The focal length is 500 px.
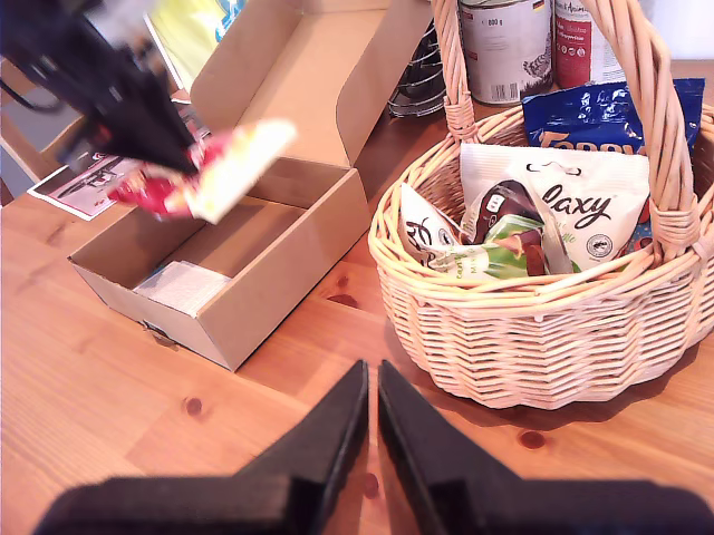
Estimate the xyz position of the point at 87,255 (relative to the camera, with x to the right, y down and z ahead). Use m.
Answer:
(-0.261, -0.014, 0.478)

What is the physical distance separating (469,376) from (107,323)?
37.5 centimetres

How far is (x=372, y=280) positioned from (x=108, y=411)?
243 millimetres

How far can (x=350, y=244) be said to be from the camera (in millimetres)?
474

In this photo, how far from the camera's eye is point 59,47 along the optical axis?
1.201 ft

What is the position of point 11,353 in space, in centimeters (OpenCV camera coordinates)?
(-35.2, 8.4, 50.6)

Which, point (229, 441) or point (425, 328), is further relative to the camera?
point (229, 441)

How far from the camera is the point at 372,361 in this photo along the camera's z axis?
38.2 cm

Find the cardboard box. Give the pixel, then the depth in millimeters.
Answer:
(278, 295), 417 millimeters

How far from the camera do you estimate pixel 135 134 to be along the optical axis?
40.4 cm

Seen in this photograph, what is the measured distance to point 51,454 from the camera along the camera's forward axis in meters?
0.398

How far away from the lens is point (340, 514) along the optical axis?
8.6 centimetres

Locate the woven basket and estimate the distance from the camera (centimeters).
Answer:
(534, 336), 25.2 centimeters

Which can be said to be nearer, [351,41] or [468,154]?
[468,154]

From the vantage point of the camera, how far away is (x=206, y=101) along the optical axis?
55.4cm

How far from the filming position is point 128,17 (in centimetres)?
36.3

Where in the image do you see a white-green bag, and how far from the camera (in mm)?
[446, 250], 296 mm

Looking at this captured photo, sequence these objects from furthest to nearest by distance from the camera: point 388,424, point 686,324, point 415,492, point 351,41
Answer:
point 351,41 > point 686,324 > point 388,424 > point 415,492

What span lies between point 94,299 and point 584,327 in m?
0.489

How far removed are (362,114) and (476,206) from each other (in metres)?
0.172

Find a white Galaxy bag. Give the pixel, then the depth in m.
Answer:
(569,202), 0.316 m

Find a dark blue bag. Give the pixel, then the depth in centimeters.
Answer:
(592, 112), 32.0 centimeters
